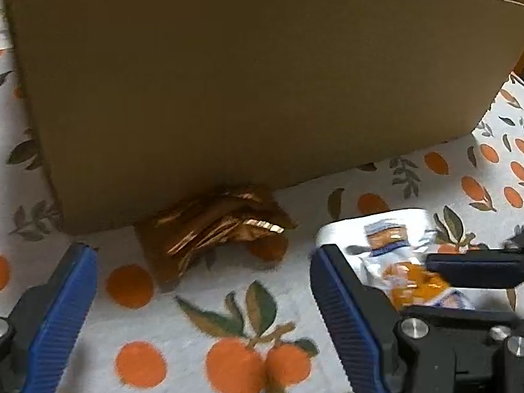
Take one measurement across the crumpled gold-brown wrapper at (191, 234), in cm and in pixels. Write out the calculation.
Actual size: about 6.5 cm
Edge pixels: (145, 254), (274, 199)
Size in pixels = sqrt((274 - 145)^2 + (254 - 199)^2) = 140 px
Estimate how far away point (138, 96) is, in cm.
12.3
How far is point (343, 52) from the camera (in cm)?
13.8
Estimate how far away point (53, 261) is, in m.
0.162
